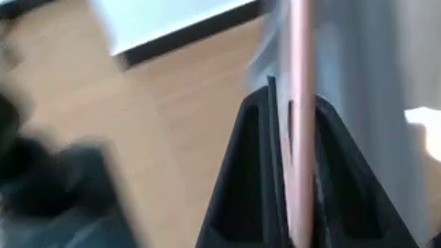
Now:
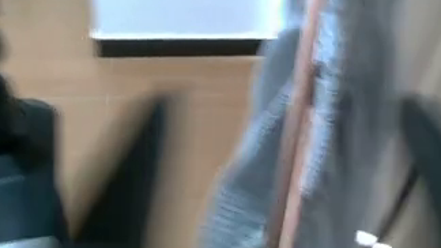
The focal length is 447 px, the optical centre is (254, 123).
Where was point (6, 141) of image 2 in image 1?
[66, 194]
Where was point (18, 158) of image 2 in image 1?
[85, 206]
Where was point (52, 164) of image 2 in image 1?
[119, 200]
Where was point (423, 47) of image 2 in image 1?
out of view
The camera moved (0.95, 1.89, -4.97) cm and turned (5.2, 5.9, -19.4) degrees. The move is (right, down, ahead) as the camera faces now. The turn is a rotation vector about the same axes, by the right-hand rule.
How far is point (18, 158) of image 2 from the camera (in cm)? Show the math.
Same point in image 1: (85, 206)
Lens distortion: small
Corrected for the turn = (85, 206) rotated by (-5.2, -5.9, 19.4) degrees = (1, 180)
Parallax in y = 180 - 158 = 22 px
Pixels from centre = 180 - 123 = 57 px
Depth = (focal length * move down - pixels from centre * move ahead) / parallax = (447 * 1.89 - 57 * (-4.97)) / 22 = (844.83 - (-283.29)) / 22 = 1128.12 / 22 = 51.3 cm
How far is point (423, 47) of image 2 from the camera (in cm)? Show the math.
Same point in image 1: out of view, so can't triangulate
Depth: about 96.4 cm
